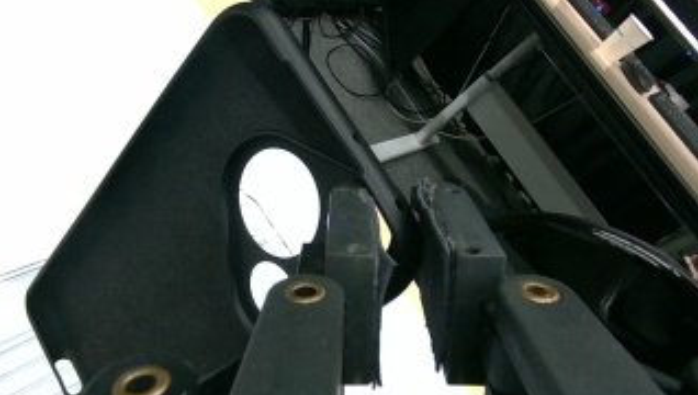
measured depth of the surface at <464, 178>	193.0 cm
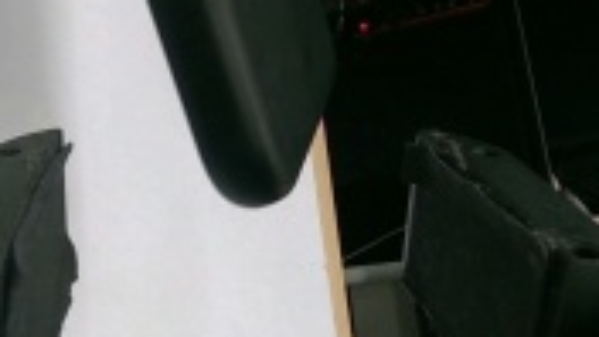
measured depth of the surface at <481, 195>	8.7 cm
